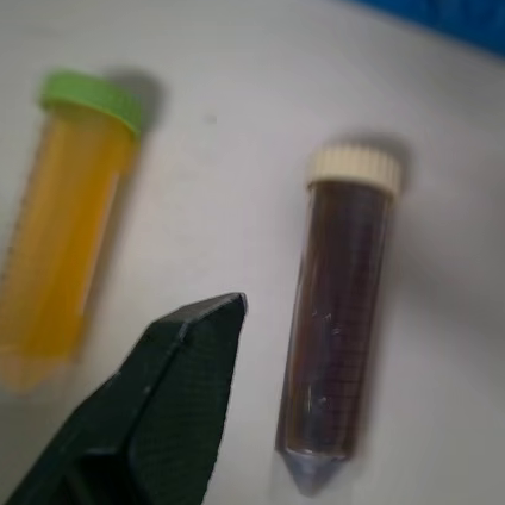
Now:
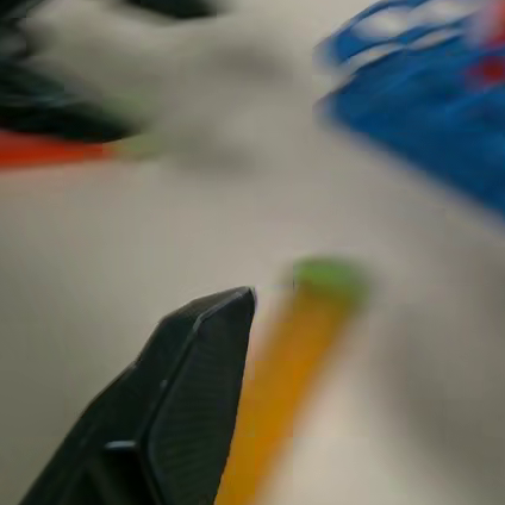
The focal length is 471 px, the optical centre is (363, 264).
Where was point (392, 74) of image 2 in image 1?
out of view
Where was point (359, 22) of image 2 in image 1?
out of view
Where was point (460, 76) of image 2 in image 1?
out of view
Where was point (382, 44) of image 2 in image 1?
out of view
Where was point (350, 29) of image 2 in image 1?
out of view
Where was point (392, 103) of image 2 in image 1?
out of view
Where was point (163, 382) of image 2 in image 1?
on the gripper
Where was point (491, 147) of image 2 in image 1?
out of view
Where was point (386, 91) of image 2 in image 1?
out of view
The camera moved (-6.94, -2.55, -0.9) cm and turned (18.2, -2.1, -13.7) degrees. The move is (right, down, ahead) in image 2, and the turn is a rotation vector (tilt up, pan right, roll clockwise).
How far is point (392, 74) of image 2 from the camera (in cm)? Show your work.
In image 1: out of view, so can't triangulate
Estimated depth ≈ 24.7 cm
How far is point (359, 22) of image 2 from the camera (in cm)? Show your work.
In image 1: out of view, so can't triangulate
Estimated depth ≈ 26.3 cm
